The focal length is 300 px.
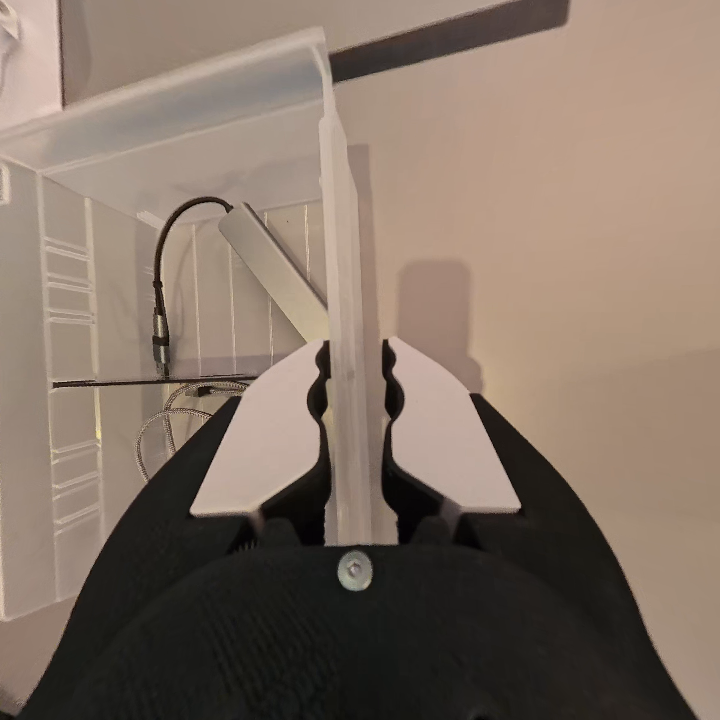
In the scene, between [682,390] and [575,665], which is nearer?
[575,665]

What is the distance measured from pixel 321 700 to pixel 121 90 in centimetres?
24.2

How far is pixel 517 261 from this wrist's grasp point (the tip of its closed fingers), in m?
0.133

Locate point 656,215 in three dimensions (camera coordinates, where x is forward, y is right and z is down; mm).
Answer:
(181, 178, -87)

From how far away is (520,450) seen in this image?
77 mm

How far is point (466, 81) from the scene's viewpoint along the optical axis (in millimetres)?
206

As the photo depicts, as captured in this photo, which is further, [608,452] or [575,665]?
[608,452]

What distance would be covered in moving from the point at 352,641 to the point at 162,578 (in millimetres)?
35

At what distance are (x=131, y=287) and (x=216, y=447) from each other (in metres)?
0.239

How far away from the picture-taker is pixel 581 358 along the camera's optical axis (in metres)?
0.192

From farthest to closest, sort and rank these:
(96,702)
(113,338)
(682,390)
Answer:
(113,338) → (682,390) → (96,702)

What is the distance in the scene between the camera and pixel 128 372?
24.3cm

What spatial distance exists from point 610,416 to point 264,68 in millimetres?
267

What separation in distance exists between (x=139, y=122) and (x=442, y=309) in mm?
207

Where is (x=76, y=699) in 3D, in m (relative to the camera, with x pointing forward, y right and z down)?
(0.038, -0.036, 0.043)

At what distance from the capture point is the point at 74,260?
211 millimetres

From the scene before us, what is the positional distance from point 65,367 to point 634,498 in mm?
378

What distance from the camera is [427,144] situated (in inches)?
8.37

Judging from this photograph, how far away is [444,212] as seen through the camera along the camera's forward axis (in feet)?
0.692

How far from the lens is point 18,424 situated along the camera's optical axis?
0.183 m

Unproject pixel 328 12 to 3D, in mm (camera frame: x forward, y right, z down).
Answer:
(228, -24, -262)

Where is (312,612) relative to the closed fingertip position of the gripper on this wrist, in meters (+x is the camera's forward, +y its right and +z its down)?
(-0.100, -0.006, 0.045)

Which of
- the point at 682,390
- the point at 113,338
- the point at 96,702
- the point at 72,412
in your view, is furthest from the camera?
the point at 113,338

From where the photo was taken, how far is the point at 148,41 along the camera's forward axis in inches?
10.53

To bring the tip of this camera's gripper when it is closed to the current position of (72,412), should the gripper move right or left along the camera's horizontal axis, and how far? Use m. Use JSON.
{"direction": "left", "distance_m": 0.196}

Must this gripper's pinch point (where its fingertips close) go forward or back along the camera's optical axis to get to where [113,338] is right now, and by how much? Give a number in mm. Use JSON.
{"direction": "forward", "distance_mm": 87}

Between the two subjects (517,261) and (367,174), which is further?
(367,174)
